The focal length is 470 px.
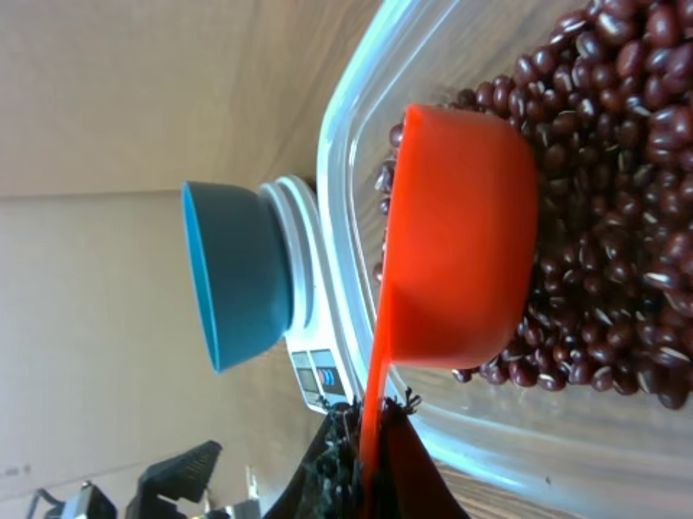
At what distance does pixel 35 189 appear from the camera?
0.959 metres

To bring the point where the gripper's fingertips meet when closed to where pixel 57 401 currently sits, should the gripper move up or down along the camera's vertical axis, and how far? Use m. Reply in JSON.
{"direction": "down", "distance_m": 0.257}

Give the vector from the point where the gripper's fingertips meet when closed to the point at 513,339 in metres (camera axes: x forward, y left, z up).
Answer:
(0.044, -0.044, 0.010)

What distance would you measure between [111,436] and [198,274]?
75.3 cm

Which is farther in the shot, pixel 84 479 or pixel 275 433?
pixel 84 479

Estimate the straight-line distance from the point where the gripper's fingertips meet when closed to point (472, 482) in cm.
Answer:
18.3

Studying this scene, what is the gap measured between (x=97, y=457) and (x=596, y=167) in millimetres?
1164

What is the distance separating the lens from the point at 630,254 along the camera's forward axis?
0.364 ft

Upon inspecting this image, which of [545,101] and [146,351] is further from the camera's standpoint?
[146,351]

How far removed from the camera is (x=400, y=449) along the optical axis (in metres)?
0.071

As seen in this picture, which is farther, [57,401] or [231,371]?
[231,371]

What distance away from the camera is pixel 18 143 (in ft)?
2.476

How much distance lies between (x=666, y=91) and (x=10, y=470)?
1.212 m

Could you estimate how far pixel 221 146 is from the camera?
85.4cm

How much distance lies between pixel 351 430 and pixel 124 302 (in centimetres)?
110.3

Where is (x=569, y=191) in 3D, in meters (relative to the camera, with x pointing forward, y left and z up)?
(0.122, -0.060, 0.019)

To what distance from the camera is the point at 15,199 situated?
3.256 feet

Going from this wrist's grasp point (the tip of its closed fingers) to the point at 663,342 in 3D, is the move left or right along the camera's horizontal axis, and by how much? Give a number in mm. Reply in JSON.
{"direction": "right", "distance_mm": 63}

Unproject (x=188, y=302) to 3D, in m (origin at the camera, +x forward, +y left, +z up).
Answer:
(1.129, 0.368, -0.100)

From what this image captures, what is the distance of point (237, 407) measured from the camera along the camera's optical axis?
1158mm

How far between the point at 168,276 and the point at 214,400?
0.312m

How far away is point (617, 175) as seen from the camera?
0.115 meters

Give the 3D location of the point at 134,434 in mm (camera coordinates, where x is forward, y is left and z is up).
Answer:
(1054, 459, -383)

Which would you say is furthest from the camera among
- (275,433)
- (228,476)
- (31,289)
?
(228,476)

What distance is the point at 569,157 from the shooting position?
11.9 centimetres

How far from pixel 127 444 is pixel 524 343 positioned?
111.7 centimetres

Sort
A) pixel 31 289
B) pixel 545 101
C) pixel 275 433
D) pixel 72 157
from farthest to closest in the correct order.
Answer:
1. pixel 31 289
2. pixel 72 157
3. pixel 275 433
4. pixel 545 101
